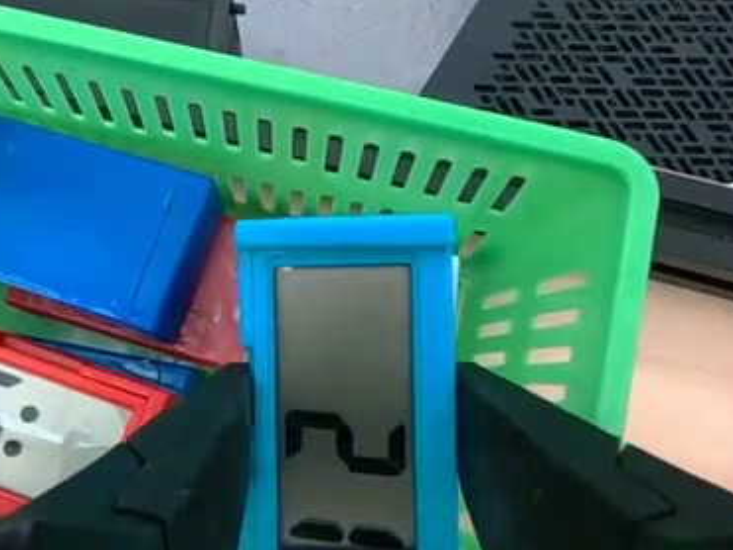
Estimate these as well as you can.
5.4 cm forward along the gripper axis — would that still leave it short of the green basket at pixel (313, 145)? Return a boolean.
false
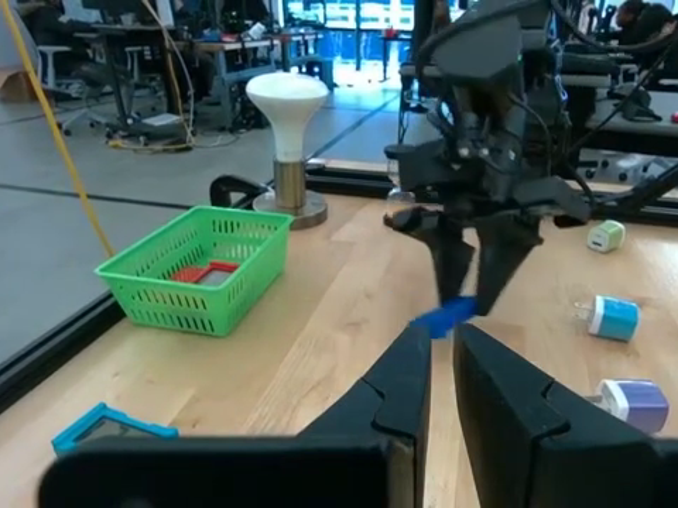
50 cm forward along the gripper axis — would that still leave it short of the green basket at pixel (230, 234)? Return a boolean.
false
